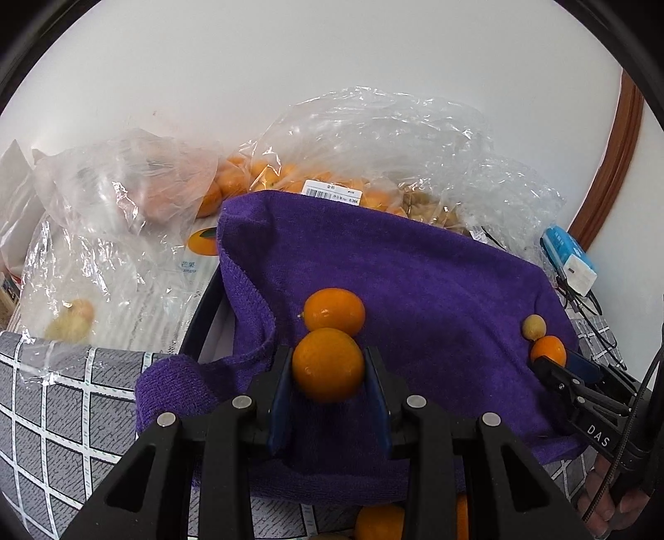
**If the purple towel at (448, 300) were picked up and set down at the smooth orange at (328, 362), which way would it have moved across the image: left or right?**
left

**For a robot that picked up the small tan-green round fruit at (533, 329), which way would it carry it to reach the smooth orange at (328, 362), left or right in the frame?**
left

**To get the smooth orange at (328, 362) over to the small tan-green round fruit at (533, 329), would it have to move closer to the camera or farther from the camera?**
farther

**In terms of width, is the smooth orange at (328, 362) larger than 7 cm? Reply YES or NO.**
NO

**Taking the purple towel at (448, 300) as the reference, is the smooth orange at (328, 362) closer or farther from the camera's point of view?**
closer

